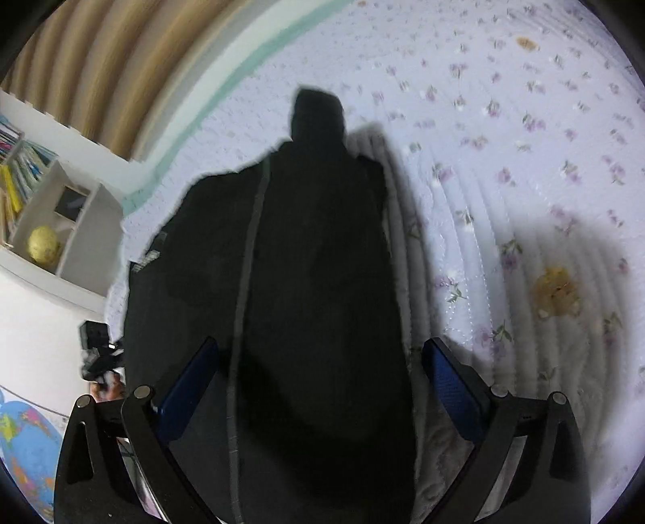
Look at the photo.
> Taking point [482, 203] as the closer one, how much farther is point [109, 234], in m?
0.909 m
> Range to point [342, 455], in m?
0.083 m
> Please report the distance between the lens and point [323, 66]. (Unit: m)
0.254 m
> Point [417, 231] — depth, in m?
0.122 m
